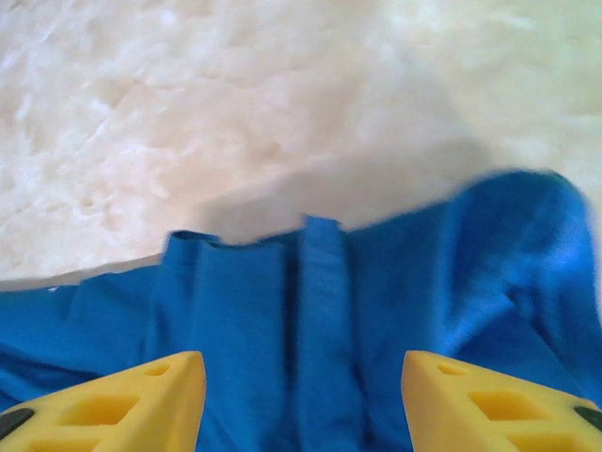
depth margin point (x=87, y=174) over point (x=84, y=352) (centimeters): 4.6
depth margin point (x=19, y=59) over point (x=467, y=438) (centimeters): 26.7
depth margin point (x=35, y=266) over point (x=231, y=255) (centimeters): 11.6
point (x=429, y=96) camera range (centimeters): 19.7
